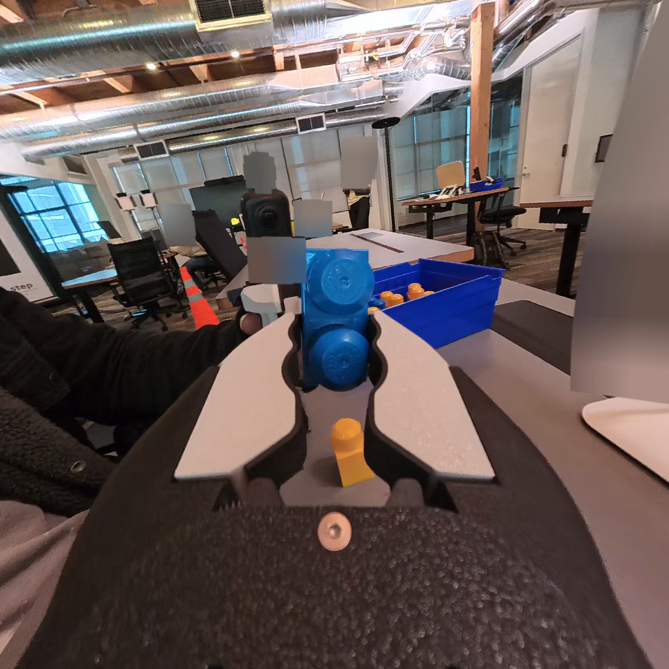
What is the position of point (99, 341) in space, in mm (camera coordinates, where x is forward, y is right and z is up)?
(381, -319, -9)

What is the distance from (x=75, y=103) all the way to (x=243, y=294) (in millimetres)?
6184

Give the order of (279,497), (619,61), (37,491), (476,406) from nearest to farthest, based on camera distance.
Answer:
(279,497), (476,406), (37,491), (619,61)

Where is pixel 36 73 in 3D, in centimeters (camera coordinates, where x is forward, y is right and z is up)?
(271.8, -288.3, 252.9)

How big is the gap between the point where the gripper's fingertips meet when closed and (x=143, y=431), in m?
0.36

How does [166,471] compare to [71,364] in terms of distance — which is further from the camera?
[71,364]

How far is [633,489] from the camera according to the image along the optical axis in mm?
221

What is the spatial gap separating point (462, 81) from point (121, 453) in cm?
651.0

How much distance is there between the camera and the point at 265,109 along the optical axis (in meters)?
4.92

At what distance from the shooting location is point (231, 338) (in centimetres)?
34.9

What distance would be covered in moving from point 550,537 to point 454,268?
0.55 meters

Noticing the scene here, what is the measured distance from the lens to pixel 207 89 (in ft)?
13.92

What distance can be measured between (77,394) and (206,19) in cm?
374.6

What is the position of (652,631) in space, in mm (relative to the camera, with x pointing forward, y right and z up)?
(154, 174, -163)

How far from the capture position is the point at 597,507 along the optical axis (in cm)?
21.4

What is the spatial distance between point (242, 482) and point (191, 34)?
13.484 ft

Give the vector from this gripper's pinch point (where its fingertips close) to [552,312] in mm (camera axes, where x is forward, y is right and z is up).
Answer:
(369, 398, 33)

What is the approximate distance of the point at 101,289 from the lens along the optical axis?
4.97m

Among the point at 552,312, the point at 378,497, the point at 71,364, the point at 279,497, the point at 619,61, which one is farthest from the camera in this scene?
the point at 619,61

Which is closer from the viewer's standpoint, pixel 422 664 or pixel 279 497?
pixel 422 664

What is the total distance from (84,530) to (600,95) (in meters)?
5.97

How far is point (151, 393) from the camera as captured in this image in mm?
368

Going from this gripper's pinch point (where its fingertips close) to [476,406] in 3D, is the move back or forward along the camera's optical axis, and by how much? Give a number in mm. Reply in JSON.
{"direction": "back", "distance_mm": 65}

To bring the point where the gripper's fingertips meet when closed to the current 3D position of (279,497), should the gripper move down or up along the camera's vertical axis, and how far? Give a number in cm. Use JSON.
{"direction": "down", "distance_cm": 4.2}

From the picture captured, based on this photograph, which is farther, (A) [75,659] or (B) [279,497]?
(B) [279,497]

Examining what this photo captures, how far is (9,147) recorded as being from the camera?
4.29 meters

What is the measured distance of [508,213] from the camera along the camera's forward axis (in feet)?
11.49
